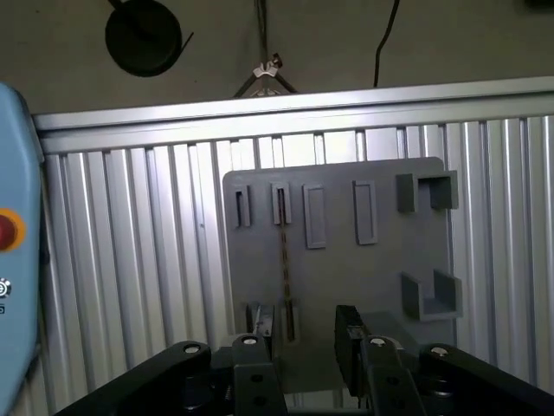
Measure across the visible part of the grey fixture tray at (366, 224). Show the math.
Actual size ≈ 20.9 cm
Opposite edges: (231, 284), (449, 267)
Size in the image = √((449 - 231)² + (284 - 267)²) = 219 px
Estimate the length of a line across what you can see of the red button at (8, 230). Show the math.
Actual size ≈ 2.5 cm
Opposite edges: (8, 217), (8, 247)
Size in the image = 247 - 217 = 30 px
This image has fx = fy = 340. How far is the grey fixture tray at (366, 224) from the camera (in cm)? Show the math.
Distance from the camera = focal length · actual size / size in the image = 340 · 20.9 / 219 = 32.4 cm
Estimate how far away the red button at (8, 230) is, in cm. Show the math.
Distance from the camera = focal length · actual size / size in the image = 340 · 2.5 / 30 = 28.3 cm
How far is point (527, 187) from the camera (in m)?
0.329
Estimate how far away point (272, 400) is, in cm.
8.1
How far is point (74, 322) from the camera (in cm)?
32.3
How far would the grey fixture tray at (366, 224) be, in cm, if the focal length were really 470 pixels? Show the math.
Distance from the camera = focal length · actual size / size in the image = 470 · 20.9 / 219 = 44.9 cm
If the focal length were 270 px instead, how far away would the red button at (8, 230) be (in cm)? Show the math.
Distance from the camera = focal length · actual size / size in the image = 270 · 2.5 / 30 = 22.5 cm
